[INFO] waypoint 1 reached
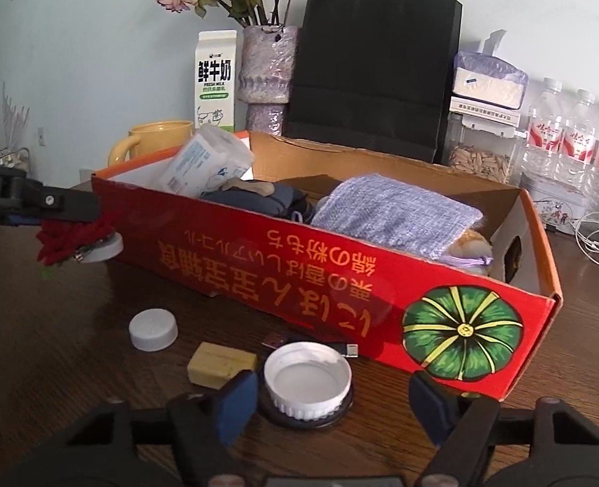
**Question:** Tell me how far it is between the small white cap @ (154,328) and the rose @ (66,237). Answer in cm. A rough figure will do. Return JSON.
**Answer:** {"estimate_cm": 8}

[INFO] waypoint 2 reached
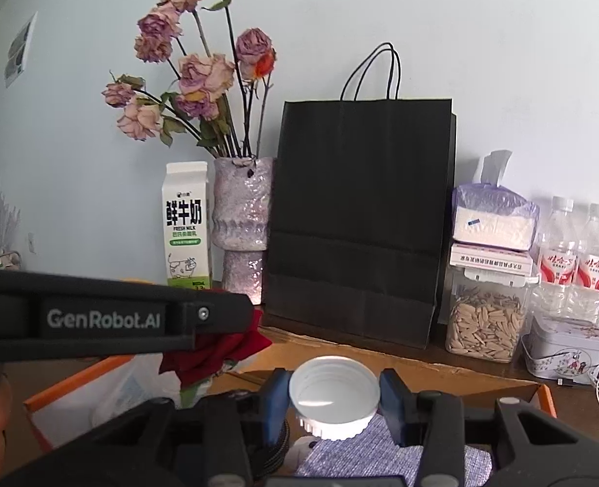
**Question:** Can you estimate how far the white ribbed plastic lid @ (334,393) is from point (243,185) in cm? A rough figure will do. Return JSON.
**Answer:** {"estimate_cm": 46}

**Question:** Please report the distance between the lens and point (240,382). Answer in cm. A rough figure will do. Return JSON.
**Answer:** {"estimate_cm": 35}

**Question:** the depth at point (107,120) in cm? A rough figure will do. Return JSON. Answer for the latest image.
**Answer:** {"estimate_cm": 90}

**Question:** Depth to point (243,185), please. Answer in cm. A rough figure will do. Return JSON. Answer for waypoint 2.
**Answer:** {"estimate_cm": 55}

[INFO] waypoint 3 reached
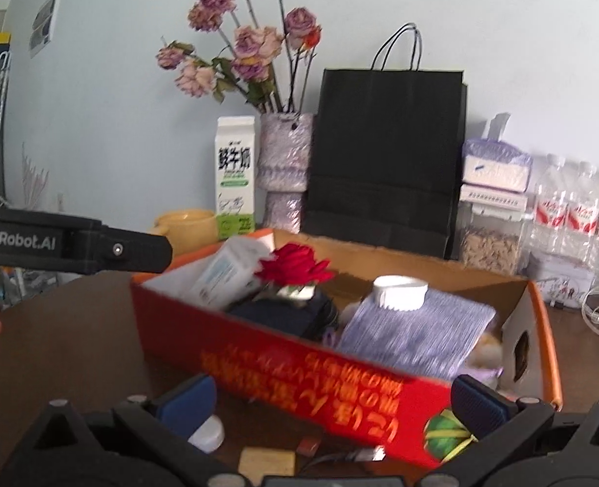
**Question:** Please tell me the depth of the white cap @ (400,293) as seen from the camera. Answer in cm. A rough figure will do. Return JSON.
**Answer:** {"estimate_cm": 26}

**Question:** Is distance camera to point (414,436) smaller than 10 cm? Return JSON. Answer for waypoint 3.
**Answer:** {"estimate": false}

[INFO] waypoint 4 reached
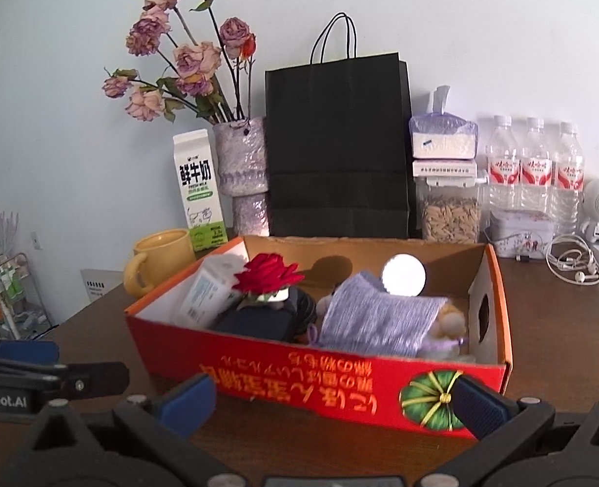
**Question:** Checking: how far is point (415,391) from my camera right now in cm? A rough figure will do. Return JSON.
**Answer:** {"estimate_cm": 21}

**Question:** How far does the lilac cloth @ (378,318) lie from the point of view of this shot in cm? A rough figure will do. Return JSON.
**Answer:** {"estimate_cm": 27}

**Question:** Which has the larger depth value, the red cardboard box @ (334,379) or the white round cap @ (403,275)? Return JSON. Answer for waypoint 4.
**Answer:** {"estimate": "white round cap"}

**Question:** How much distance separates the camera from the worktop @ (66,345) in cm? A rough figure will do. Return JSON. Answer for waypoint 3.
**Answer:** {"estimate_cm": 31}

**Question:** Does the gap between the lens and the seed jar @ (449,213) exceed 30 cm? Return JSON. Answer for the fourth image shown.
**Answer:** {"estimate": true}

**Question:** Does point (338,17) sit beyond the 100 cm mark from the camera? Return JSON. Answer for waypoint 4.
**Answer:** {"estimate": false}

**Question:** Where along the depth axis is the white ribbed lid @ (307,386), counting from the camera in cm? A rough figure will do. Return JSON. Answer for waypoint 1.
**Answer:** {"estimate_cm": 16}

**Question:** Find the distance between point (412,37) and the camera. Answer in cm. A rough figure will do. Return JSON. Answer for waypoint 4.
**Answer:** {"estimate_cm": 58}

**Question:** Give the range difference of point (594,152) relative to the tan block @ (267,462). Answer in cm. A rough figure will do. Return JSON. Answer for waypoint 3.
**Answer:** {"estimate_cm": 28}

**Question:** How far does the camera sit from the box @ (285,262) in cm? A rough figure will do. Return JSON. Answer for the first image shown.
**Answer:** {"estimate_cm": 19}

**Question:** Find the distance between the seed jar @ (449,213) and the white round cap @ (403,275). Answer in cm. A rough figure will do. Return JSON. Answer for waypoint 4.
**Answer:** {"estimate_cm": 28}

